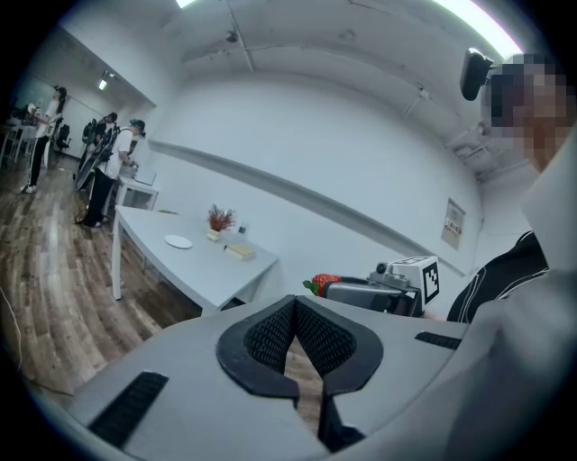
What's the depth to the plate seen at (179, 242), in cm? 61.8 cm
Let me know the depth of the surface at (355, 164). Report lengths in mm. 1166 mm
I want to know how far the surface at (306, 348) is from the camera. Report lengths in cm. 8.2 cm
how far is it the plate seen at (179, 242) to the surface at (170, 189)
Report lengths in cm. 156.4 cm
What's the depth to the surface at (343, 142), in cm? 117.4 cm
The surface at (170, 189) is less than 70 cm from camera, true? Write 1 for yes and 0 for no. 0
